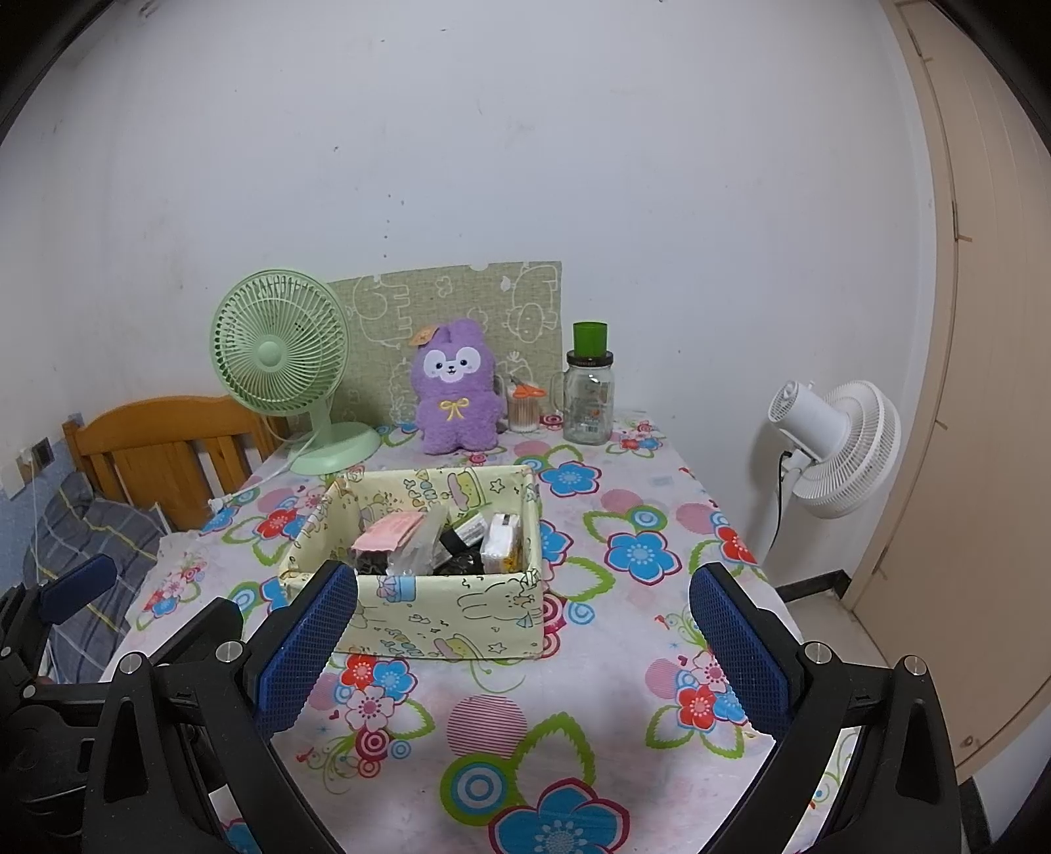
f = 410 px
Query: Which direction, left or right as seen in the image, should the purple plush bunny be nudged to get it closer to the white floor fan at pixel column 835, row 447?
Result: right
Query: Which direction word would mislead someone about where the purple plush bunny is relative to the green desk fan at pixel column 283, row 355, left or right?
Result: left
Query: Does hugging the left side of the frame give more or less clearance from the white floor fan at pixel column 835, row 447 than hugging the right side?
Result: more
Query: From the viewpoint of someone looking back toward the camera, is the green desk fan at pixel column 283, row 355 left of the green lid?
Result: no
